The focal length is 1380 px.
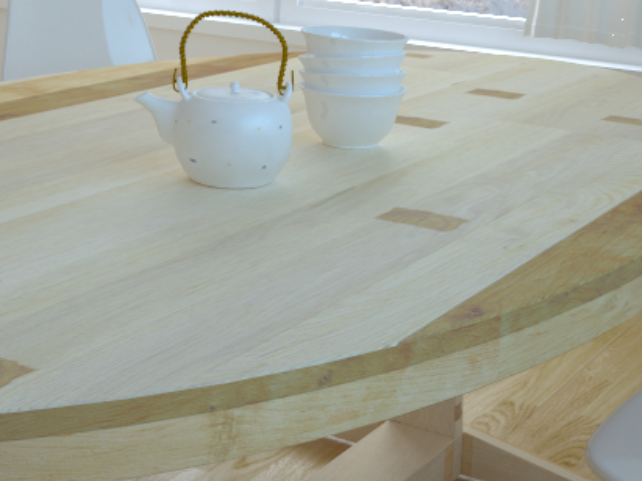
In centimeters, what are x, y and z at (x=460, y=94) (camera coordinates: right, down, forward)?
(24, -25, 238)

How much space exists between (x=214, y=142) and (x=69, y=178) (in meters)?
0.19

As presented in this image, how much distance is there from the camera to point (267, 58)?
2670mm

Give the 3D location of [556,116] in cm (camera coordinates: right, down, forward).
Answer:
(38, -20, 223)

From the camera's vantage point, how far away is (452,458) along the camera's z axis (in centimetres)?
258

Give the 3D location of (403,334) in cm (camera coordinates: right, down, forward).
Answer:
(7, 8, 122)

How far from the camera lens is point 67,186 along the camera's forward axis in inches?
64.6

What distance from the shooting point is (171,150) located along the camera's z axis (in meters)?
1.85

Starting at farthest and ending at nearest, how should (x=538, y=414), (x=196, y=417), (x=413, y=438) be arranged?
(x=538, y=414) → (x=413, y=438) → (x=196, y=417)

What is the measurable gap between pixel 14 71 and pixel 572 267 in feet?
5.58

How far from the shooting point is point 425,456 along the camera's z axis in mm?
2493

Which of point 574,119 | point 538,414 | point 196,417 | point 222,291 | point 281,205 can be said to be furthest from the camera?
point 538,414

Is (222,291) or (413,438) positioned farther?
(413,438)

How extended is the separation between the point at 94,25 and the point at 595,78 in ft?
3.57

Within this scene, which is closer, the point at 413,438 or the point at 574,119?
the point at 574,119

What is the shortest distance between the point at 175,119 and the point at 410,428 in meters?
1.10

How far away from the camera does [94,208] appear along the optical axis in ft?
5.10

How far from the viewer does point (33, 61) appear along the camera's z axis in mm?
2878

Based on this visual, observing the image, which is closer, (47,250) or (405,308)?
(405,308)

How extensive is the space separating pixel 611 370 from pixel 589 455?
1641mm

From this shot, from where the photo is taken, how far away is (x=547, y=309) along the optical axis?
1.35 metres

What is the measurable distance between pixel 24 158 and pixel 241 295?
59 cm

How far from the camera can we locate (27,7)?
2865 mm
